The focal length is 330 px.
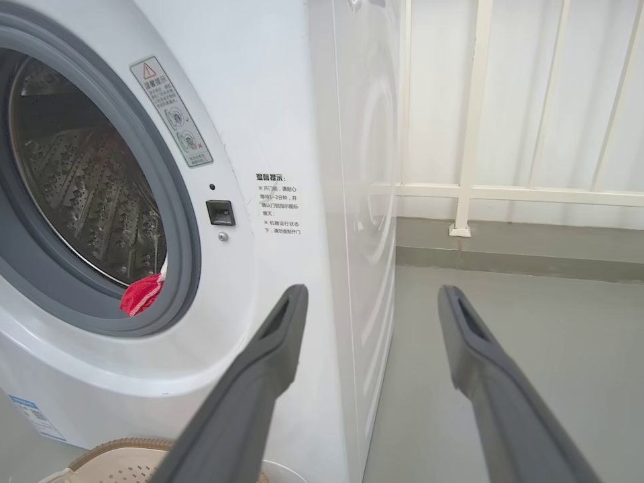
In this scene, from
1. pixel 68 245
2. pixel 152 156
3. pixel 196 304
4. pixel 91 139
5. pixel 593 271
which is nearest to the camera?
pixel 152 156

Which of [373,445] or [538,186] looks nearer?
[373,445]

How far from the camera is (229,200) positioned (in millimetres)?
287

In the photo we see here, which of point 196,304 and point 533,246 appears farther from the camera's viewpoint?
point 533,246

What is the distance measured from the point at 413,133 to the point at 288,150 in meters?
1.070

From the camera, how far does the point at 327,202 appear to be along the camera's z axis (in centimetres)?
25.0

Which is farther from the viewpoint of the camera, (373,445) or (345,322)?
(373,445)

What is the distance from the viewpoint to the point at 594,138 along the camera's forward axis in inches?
38.23

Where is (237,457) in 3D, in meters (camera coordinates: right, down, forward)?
(-0.015, 0.038, 0.056)

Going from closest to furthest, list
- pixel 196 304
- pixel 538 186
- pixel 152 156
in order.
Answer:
pixel 152 156 < pixel 196 304 < pixel 538 186

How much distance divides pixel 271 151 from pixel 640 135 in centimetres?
125.4

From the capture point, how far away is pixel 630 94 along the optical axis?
89.0 centimetres

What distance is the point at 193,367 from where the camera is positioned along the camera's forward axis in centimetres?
40.1

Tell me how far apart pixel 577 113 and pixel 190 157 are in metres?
1.193

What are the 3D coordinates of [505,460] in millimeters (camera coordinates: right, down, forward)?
(33, 40, 53)

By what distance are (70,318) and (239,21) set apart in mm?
420

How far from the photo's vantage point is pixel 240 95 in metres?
0.229

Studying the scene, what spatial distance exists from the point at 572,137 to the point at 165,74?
1203 millimetres

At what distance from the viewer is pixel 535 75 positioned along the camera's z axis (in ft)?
3.266

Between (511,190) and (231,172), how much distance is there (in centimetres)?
108.4

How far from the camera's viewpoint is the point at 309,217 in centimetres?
25.0

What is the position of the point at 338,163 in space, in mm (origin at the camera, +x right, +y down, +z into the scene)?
(13, -62, 268)

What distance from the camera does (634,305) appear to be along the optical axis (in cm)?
80.3
